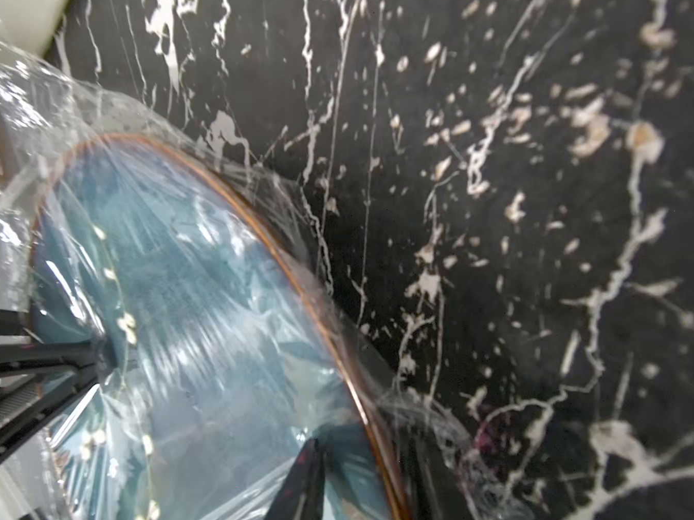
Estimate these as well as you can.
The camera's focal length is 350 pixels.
Would the hand remain short of the plastic wrap at (111, 279) following a 4.4 inches forward move along its axis?
Options: Yes | No
No
If the gripper were to line up with the plastic wrap at (111, 279), would it shift left or right?
Options: left | right
left
How big a vertical shift, in the gripper's frame, aims the gripper at the plastic wrap at (111, 279), in inches?
up by 0.8 inches
